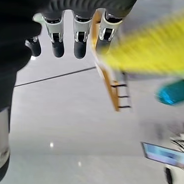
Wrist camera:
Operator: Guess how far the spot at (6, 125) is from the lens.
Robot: Roughly 8.3 centimeters.
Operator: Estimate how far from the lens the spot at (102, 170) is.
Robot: That's 134.8 centimeters.
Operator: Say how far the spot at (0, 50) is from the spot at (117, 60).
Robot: About 14.4 centimeters.
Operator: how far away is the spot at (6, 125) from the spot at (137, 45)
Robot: That's roughly 13.4 centimeters.
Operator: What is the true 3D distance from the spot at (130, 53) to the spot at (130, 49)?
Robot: They're about 0.4 centimeters apart.
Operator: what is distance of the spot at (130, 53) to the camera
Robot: 16.7 centimeters or so.
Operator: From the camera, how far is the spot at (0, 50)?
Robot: That's 5.1 centimeters.
